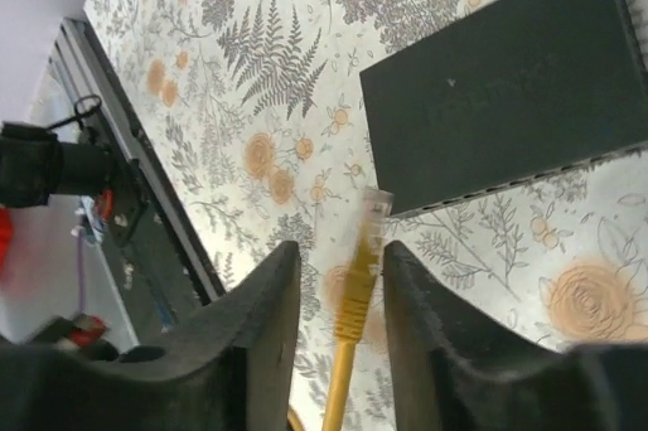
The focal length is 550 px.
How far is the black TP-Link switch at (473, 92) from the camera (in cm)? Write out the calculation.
Actual size ≈ 15.8 cm
Endpoints: (368, 123), (637, 45)
Size in pixels = √((637 − 368)² + (123 − 45)²) = 280 px
Distance from the camera = focal length × actual size ÷ size in pixels = 550 × 15.8 ÷ 280 = 31.0 cm
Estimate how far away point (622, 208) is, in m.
0.271
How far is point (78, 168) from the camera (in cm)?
61.2
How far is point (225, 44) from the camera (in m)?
0.519
